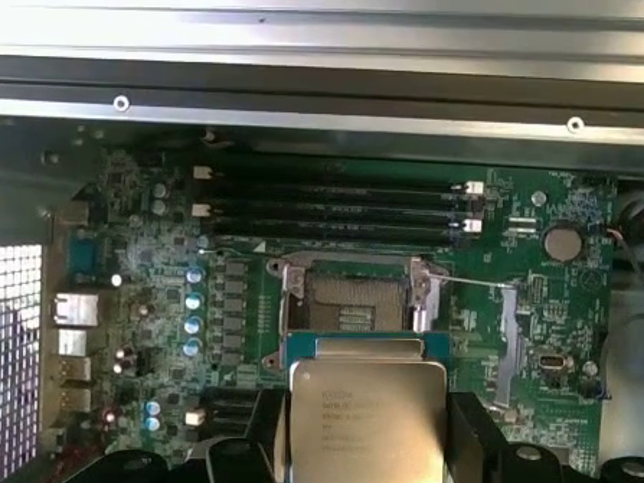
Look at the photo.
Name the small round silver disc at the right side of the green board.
A coin cell battery
Estimate the camera's range to point [94, 294].
about 30.1 cm
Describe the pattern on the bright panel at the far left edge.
A mesh of small holes
please estimate depth for the cpu @ [365, 433]
about 13.6 cm
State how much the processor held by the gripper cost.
Can't tell from the photo
Point [620, 398] to the cpu @ [365, 433], how far?
about 26.2 cm
